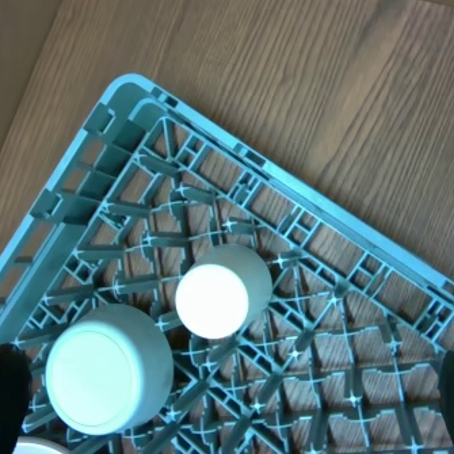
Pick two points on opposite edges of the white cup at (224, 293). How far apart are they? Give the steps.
Actual size ≈ 6.2 cm
Edges: (197, 260), (248, 323)
Size in pixels = sqrt((248 - 197)^2 + (323 - 260)^2) = 81 px
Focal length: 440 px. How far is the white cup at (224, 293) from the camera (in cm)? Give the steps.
Distance from the camera = focal length * actual size / size in pixels = 440 * 6.2 / 81 = 33.7 cm
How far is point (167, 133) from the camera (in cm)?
47.4
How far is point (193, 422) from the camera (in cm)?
44.4
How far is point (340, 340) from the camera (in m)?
0.42
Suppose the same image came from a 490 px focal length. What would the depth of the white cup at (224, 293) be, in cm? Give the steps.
Distance from the camera = focal length * actual size / size in pixels = 490 * 6.2 / 81 = 37.5 cm
